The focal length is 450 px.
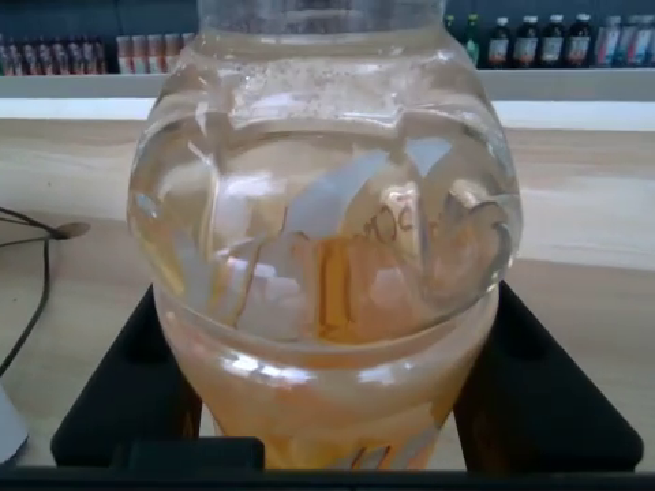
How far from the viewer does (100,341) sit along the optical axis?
368mm

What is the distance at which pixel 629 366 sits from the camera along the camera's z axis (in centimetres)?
34.3

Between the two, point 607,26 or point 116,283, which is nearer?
point 116,283

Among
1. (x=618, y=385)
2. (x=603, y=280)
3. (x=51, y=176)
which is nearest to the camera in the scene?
(x=618, y=385)

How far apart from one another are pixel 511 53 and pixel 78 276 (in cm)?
169.7

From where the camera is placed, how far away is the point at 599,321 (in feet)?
1.262

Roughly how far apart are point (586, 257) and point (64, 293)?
511 mm

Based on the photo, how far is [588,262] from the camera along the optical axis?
0.451m

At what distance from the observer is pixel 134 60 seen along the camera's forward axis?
6.072 feet

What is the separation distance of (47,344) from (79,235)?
20.3 cm

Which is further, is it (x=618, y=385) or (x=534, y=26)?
(x=534, y=26)

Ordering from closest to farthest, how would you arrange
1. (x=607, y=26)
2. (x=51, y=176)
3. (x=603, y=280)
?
(x=603, y=280) < (x=51, y=176) < (x=607, y=26)

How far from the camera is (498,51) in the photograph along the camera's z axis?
1.663 m

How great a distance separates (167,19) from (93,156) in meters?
1.681

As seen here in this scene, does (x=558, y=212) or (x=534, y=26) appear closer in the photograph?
(x=558, y=212)

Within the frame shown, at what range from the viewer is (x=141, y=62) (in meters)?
1.846

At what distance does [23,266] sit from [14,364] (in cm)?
16.9

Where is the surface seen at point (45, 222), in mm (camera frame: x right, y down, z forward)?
(-378, -30, 566)

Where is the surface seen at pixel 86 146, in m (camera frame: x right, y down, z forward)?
(-0.308, -0.126, 0.544)

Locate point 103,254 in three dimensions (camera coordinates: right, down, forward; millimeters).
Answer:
(-258, 10, 490)

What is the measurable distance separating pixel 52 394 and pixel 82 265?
0.187m

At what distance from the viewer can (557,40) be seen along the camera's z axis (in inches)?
62.84

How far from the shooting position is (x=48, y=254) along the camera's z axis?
484mm
